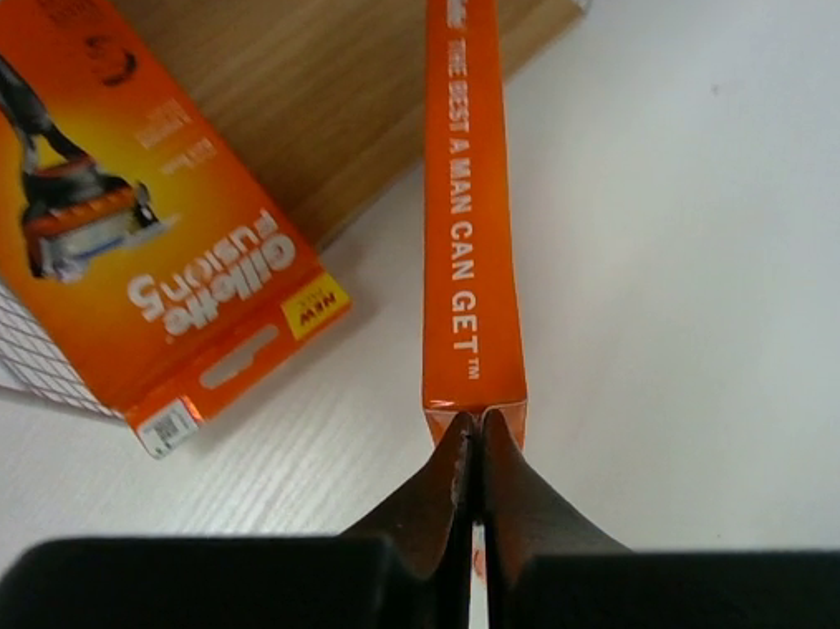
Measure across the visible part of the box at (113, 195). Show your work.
Actual size ≈ 10.0 cm
Edges: (6, 283), (205, 120)
Size in pixels = √((205 − 6)² + (283 − 120)²) = 257 px
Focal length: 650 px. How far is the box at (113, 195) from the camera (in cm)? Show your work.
Distance from the camera = focal length × actual size / size in pixels = 650 × 10.0 / 257 = 25.3 cm
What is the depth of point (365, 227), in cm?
30.7
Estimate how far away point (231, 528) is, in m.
0.275
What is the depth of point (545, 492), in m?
0.096
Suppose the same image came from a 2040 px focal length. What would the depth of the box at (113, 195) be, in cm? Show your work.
Distance from the camera = focal length × actual size / size in pixels = 2040 × 10.0 / 257 = 79.4 cm
